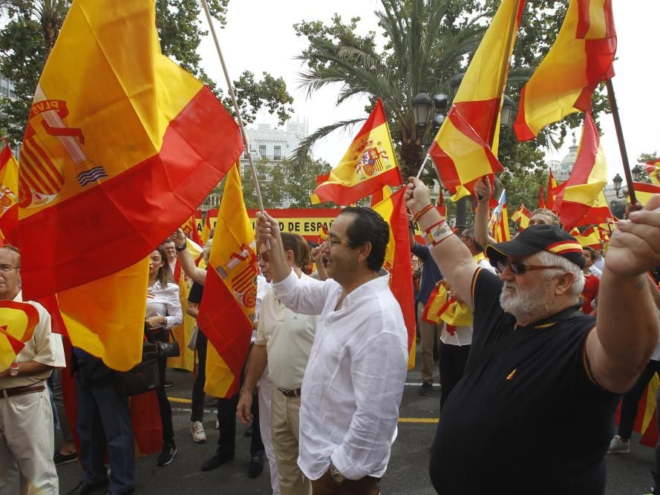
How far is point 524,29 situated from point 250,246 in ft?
42.3

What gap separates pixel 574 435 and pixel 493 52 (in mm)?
2368

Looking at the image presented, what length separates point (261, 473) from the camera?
4383mm

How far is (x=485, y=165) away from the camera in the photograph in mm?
3118

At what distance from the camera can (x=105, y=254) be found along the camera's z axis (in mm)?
2399

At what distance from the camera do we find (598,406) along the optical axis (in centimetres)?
163

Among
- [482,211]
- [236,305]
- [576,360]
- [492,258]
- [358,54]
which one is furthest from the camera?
[358,54]

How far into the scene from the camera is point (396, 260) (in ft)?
15.7

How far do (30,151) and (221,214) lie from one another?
178 cm

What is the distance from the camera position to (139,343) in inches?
104

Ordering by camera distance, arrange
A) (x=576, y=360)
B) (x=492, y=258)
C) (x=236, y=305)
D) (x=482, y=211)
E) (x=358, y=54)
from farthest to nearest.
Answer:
(x=358, y=54), (x=236, y=305), (x=482, y=211), (x=492, y=258), (x=576, y=360)

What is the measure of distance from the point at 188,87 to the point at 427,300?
14.8 ft

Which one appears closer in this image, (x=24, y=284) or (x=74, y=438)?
(x=24, y=284)

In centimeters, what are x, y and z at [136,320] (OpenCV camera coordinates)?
(-99, 37, 261)

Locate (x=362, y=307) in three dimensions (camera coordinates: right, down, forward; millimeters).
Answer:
(149, 274, 2310)

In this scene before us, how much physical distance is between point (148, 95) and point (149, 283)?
281 cm

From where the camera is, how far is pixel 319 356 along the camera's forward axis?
7.73ft

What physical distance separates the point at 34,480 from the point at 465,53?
12.3m

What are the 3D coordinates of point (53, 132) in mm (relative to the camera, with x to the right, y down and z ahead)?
(-1277, -531, 2378)

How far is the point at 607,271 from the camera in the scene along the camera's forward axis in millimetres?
1307

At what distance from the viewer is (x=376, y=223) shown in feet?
8.30

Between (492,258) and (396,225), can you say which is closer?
(492,258)

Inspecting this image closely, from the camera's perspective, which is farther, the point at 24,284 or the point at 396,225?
the point at 396,225
